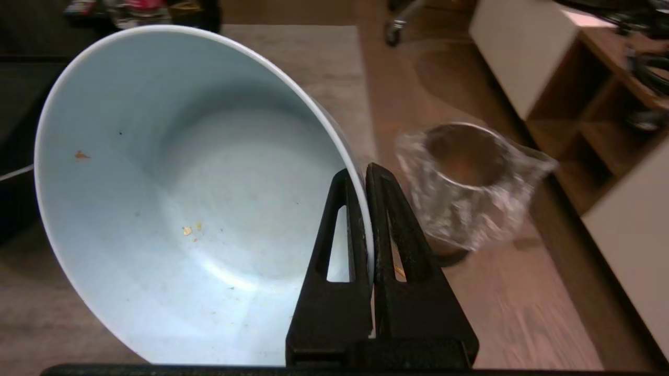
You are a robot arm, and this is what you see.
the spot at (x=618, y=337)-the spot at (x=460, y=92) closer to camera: the spot at (x=618, y=337)
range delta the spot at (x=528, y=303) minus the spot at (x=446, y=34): -3 feet
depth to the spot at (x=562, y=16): 3 feet
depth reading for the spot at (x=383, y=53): 5 feet
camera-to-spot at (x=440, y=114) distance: 4 feet
